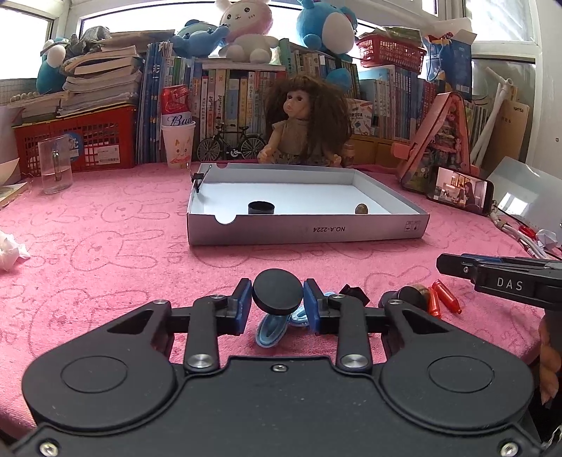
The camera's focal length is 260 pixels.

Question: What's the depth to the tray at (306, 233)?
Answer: 274 millimetres

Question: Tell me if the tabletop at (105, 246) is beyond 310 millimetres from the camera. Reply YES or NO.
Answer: NO

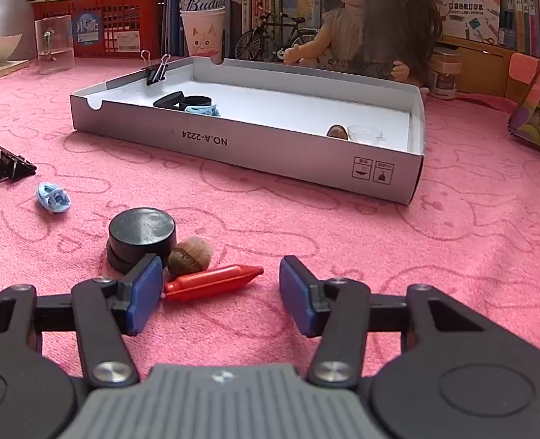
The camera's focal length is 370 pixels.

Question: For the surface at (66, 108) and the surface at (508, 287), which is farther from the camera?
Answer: the surface at (66, 108)

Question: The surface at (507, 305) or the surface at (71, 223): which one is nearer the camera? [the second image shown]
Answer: the surface at (507, 305)

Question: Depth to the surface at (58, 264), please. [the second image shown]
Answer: 170 millimetres

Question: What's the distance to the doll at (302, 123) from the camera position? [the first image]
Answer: 538 millimetres

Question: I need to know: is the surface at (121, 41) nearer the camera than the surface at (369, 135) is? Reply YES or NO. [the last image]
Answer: NO

